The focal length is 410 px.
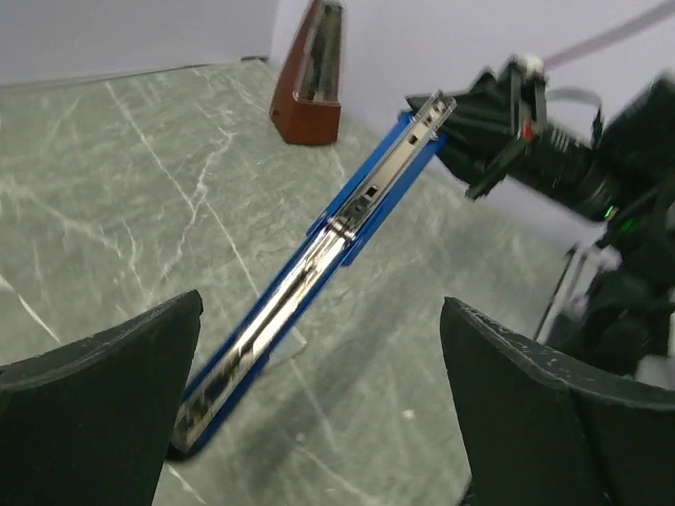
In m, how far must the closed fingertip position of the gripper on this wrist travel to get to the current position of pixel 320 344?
0.27

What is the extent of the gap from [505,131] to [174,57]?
64.9 centimetres

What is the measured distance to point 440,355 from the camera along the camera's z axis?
0.45m

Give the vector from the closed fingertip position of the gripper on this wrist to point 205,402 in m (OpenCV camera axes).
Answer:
(-0.054, 0.049, 0.039)

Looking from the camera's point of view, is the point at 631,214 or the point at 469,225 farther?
the point at 469,225

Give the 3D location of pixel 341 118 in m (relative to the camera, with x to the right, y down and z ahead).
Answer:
(0.009, -0.255, 0.768)

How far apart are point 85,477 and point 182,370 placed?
5.1 centimetres

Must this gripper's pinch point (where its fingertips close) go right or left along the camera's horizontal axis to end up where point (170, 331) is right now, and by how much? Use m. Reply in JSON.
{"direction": "left", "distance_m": 0.043}

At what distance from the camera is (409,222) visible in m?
0.60

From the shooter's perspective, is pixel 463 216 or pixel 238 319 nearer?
pixel 238 319

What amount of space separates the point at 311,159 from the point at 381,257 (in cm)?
21.2

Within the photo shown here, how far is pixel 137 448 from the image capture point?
0.10m

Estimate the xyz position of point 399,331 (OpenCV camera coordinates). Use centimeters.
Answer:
(6.9, 8.3, 45.2)

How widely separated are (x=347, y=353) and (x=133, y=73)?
58.6 cm

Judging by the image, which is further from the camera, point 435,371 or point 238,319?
point 435,371

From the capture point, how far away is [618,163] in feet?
1.07

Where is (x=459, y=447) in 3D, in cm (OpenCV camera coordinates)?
(11.3, 17.7, 37.7)

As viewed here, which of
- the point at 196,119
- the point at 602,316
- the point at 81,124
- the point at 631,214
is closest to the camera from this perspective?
the point at 631,214

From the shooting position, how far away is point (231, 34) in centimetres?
78.4

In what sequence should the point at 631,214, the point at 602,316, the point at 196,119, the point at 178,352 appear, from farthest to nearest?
the point at 196,119 > the point at 602,316 > the point at 631,214 > the point at 178,352

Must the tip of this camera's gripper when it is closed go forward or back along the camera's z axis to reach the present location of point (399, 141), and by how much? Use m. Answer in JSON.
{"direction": "forward", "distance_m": 0.118}

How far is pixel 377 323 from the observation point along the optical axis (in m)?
0.45

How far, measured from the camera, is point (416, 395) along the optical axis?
40.2cm

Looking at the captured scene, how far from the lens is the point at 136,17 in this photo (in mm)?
635

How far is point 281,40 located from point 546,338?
0.75m

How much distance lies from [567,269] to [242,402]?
0.54 meters

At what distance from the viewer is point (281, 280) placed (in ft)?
0.71
